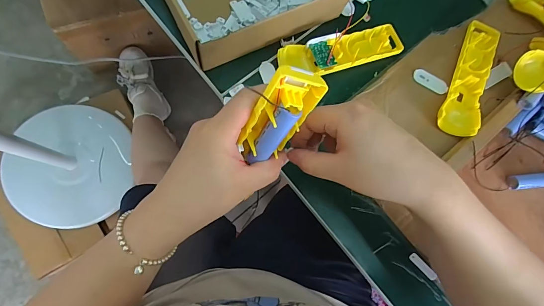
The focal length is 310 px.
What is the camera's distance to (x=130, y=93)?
0.960 metres

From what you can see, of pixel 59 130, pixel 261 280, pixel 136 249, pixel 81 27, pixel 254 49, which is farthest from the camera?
pixel 59 130

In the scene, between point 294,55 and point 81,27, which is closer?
point 294,55

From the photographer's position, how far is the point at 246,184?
258 mm

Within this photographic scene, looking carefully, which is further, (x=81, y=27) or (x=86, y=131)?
(x=86, y=131)

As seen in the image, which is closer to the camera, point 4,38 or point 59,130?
point 59,130

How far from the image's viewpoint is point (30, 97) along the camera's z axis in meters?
1.029

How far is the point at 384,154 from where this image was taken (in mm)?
237

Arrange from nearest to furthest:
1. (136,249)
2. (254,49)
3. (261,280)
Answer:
(136,249), (254,49), (261,280)

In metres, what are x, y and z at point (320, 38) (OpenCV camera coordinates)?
(0.062, -0.145, 0.397)

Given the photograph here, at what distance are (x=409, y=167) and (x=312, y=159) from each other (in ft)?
0.249

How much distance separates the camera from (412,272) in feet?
1.287

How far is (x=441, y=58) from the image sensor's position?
0.429 meters

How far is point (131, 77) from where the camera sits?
0.957 metres

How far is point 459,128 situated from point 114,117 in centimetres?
96.4

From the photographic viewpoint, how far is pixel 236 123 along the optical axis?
0.241 metres

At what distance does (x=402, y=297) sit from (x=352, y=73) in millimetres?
287

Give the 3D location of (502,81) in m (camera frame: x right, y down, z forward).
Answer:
(0.315, -0.098, 0.428)

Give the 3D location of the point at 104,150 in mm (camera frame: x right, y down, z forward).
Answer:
(-504, -7, 942)

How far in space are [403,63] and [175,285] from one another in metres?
0.434

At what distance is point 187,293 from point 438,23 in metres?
0.508

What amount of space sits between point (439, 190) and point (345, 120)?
89 mm

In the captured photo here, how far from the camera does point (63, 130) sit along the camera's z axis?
932 mm
